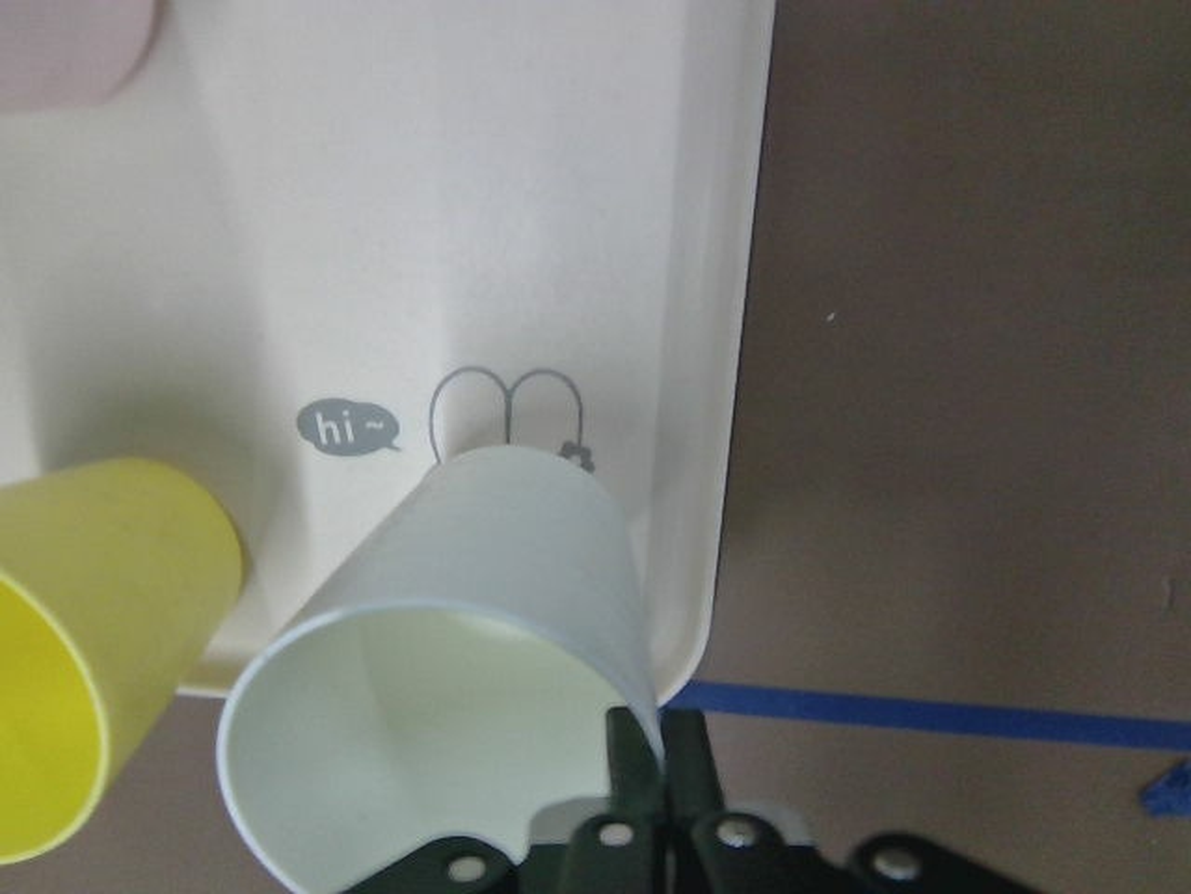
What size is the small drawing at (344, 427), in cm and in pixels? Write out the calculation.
Real size ≈ 2.8 cm
Opposite edges: (298, 427), (399, 427)
Size in the image = 399 − 298 = 101 px
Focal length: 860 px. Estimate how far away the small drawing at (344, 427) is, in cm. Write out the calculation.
Distance = focal length × real size / size in the image = 860 × 2.8 / 101 = 23.8 cm
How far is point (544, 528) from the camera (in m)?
0.174
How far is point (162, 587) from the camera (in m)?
0.201
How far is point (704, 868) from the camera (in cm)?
10.7
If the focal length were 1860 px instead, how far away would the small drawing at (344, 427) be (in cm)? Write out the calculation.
Distance = focal length × real size / size in the image = 1860 × 2.8 / 101 = 51.6 cm
